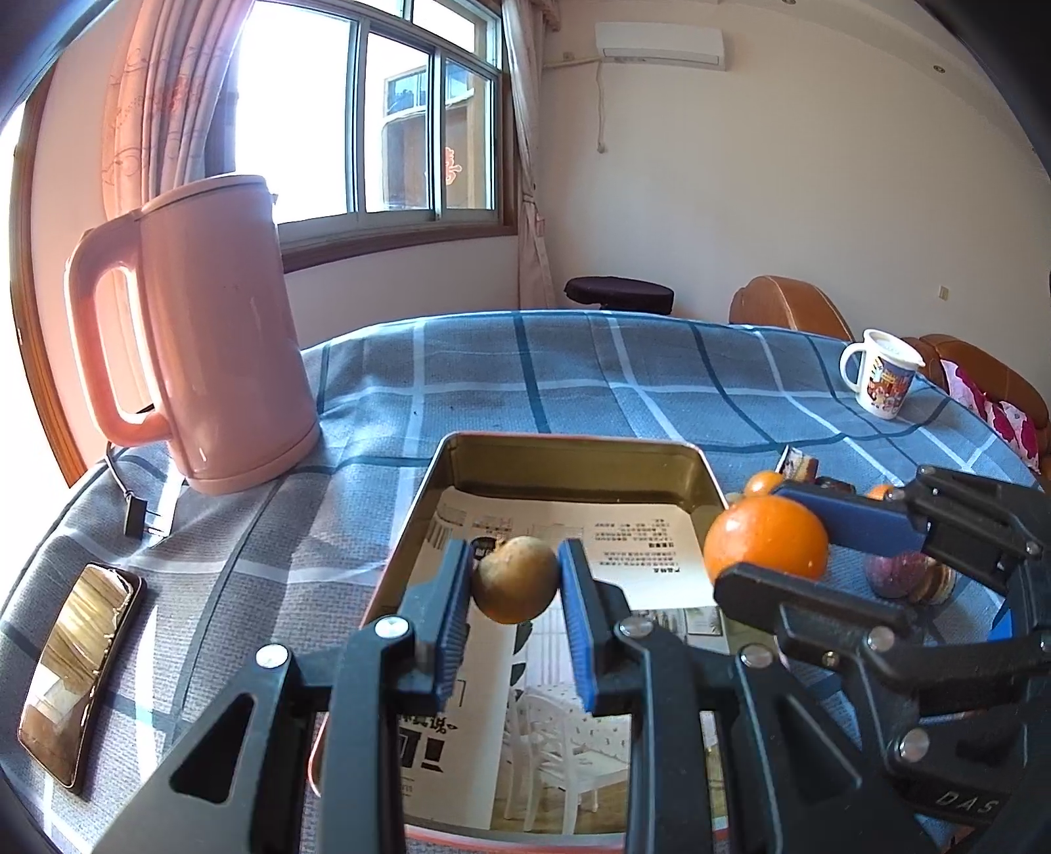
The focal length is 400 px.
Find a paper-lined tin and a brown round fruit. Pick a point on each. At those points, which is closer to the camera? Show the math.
Paper-lined tin: pixel (571, 453), depth: about 23.5 cm
Brown round fruit: pixel (517, 587), depth: about 10.6 cm
Depths: 10.6 < 23.5
Closer to the camera: brown round fruit
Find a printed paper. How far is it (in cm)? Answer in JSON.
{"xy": [630, 553], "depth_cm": 21.1}
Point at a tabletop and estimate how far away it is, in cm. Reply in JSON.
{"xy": [591, 368], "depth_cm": 39.0}
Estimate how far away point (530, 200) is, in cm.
207.0
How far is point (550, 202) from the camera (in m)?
2.254
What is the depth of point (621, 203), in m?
2.104
